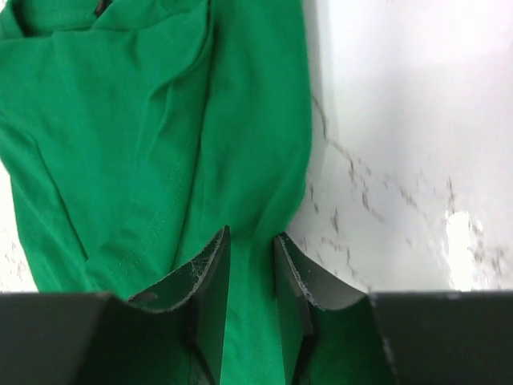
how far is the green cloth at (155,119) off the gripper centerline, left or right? 4.9 centimetres to the left
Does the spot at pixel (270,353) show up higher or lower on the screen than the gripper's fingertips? lower
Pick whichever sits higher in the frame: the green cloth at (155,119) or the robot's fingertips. the green cloth at (155,119)
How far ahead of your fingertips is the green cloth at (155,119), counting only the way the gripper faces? around 5.3 centimetres
